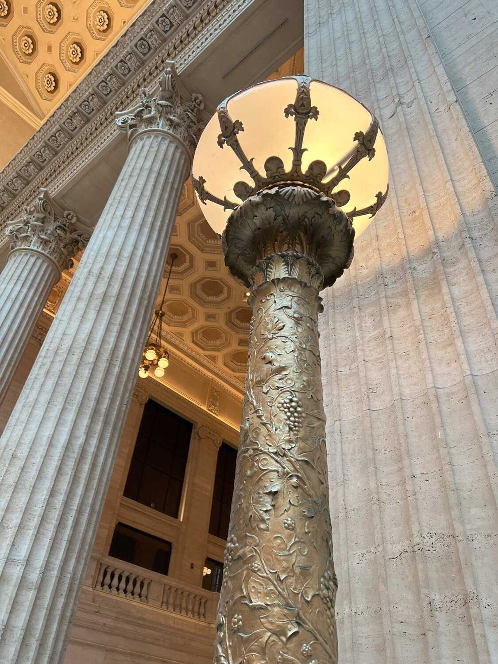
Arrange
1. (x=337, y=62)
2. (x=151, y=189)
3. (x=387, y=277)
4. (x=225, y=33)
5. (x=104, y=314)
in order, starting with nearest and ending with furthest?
(x=387, y=277) < (x=337, y=62) < (x=104, y=314) < (x=151, y=189) < (x=225, y=33)

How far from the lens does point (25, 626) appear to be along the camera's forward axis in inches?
120

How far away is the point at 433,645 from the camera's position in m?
1.30

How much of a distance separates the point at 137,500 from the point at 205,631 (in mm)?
2879

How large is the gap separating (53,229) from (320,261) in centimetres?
686

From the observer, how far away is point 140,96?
249 inches

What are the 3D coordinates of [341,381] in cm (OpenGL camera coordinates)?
(36, -19, -204)

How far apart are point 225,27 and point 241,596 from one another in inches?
264

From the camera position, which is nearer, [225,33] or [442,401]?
[442,401]

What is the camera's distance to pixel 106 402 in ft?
13.3

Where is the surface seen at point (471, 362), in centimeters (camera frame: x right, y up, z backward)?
(70, -10, -169)

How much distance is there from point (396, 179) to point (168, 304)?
10.5 metres

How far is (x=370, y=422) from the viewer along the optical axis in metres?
1.84

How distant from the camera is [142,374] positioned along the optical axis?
9219 mm

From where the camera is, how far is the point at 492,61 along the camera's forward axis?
9.18ft

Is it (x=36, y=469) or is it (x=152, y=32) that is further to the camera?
(x=152, y=32)

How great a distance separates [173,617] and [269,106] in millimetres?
9762

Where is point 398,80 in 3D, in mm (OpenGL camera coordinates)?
(817, 1376, -2932)

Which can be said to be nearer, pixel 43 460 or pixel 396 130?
pixel 396 130

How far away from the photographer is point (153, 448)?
1217 centimetres

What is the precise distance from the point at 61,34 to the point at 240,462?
11.9m

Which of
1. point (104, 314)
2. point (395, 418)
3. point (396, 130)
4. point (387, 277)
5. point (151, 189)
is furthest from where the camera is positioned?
point (151, 189)

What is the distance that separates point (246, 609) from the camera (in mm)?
775
